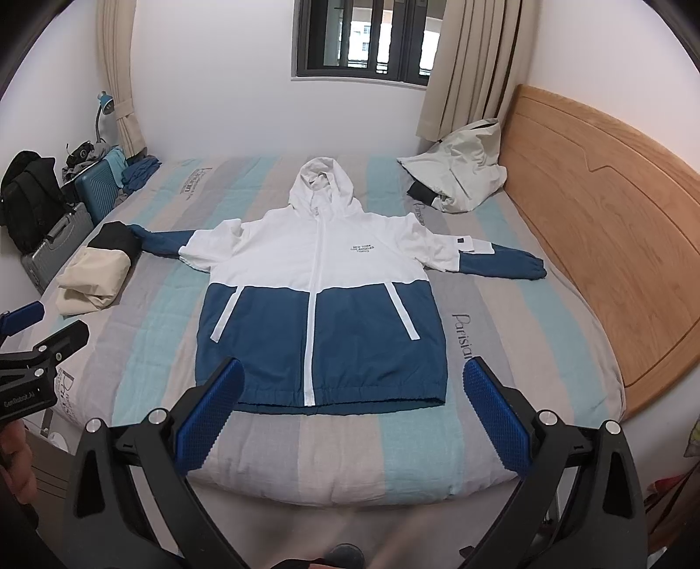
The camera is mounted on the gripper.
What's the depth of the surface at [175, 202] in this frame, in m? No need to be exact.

0.90 m

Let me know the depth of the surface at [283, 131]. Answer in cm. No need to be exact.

107 cm

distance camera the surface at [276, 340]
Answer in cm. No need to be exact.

50 cm

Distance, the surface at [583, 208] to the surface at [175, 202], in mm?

1485 mm

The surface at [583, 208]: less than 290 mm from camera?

no

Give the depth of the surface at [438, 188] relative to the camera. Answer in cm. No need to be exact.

92 cm

